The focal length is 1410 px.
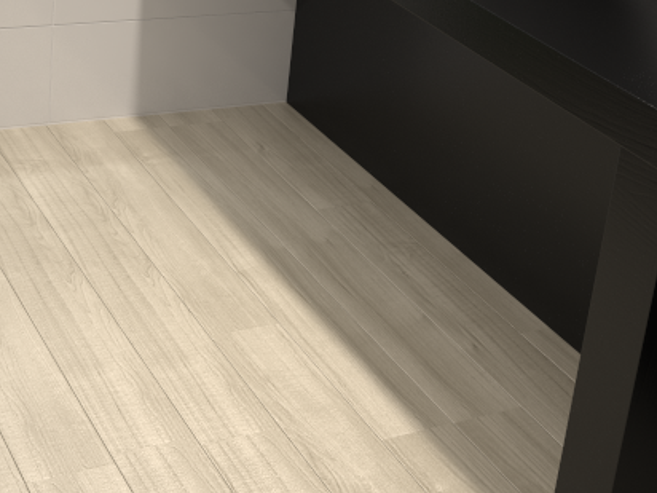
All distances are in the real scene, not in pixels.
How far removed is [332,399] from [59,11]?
1.45 m

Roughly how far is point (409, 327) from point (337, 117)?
969 millimetres

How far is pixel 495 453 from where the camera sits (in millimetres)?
2695

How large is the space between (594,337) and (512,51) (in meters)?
0.47

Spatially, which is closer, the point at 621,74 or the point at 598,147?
the point at 621,74

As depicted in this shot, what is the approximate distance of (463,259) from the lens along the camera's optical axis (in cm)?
337

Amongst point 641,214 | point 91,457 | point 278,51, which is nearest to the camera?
point 641,214

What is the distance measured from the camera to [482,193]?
329 cm

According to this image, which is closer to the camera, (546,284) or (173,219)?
(546,284)

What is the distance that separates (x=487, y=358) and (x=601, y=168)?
46 centimetres

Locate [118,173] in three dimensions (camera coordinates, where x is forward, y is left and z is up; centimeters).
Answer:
(360, 53, 19)

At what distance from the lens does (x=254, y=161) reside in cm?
374

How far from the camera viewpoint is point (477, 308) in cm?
317

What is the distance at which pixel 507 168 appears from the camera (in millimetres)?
3179

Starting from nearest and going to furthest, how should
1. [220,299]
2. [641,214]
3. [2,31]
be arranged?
[641,214]
[220,299]
[2,31]

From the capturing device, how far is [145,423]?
2.67 metres

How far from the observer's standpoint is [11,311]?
2.96 meters

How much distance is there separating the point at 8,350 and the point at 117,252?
0.46 metres

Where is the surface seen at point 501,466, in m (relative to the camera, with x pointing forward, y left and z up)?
(2.66, -0.32, -0.40)

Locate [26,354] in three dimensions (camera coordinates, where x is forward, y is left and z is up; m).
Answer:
(2.83, 0.59, -0.21)

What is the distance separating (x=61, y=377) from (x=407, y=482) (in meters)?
0.70

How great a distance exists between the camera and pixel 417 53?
3451mm

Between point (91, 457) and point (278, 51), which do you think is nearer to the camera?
point (91, 457)
